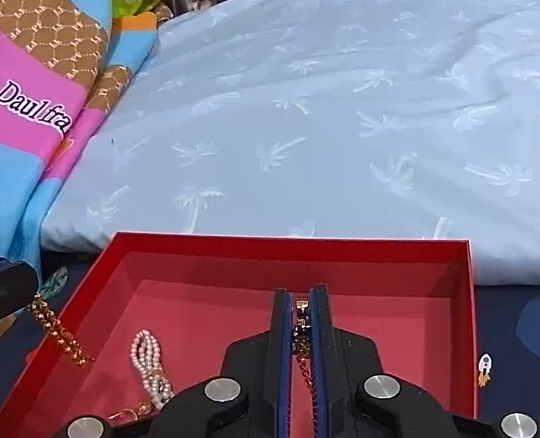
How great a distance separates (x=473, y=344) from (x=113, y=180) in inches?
12.91

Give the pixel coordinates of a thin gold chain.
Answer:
[304, 356]

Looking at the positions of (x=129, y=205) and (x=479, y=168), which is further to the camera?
(x=129, y=205)

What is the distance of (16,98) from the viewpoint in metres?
0.445

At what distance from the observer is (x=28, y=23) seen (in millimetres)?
481

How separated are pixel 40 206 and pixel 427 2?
64.1cm

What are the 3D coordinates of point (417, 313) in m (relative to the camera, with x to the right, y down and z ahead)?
(0.089, 0.058, 0.254)

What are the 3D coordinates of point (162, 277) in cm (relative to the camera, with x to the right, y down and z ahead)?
(-8.0, 4.4, 32.0)

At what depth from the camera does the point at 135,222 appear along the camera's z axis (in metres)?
0.331

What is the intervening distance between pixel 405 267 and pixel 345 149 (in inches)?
5.21

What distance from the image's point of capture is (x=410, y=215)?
0.275m

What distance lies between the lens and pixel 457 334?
22.6cm

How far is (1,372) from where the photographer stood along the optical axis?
0.941 ft

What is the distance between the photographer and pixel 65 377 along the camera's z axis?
25.2 cm

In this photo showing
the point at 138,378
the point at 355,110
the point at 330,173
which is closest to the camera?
the point at 138,378

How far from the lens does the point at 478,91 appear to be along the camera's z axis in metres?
0.378

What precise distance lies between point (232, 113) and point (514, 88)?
0.287 metres

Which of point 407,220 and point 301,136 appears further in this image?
point 301,136

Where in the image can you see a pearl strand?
(149, 367)
